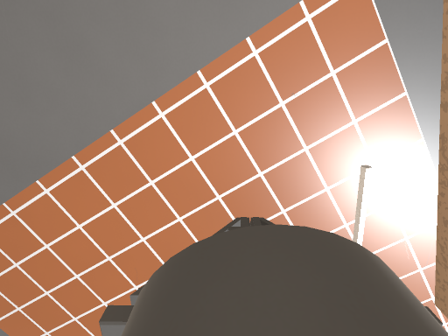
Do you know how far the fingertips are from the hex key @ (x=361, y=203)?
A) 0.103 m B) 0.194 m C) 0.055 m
C
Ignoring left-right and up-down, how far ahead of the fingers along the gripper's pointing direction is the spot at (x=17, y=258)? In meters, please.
0.009 m
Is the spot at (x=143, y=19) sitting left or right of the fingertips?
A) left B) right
A
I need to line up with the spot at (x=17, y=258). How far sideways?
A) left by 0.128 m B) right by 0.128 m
A
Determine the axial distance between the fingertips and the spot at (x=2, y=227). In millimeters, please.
9 mm
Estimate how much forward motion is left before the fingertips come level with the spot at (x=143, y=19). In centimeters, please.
0.8 cm
